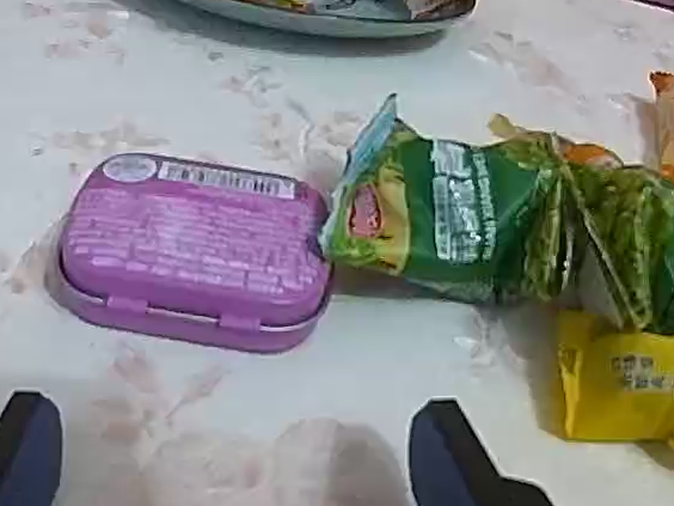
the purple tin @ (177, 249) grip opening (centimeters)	5.6
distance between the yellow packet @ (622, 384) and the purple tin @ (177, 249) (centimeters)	9.8
